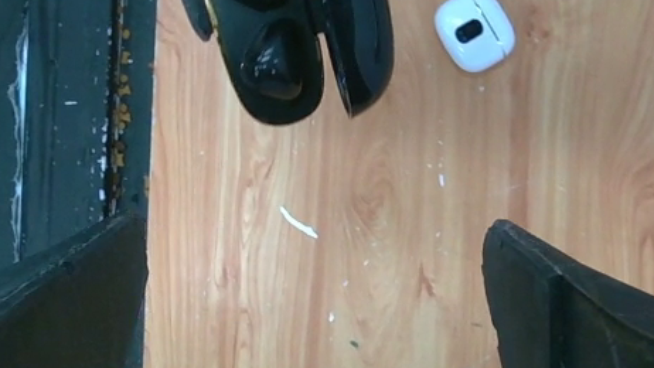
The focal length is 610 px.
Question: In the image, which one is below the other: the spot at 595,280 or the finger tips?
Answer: the spot at 595,280

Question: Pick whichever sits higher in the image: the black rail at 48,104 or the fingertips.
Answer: the black rail at 48,104

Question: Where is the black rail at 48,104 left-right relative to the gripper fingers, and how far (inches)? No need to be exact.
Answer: 8 left

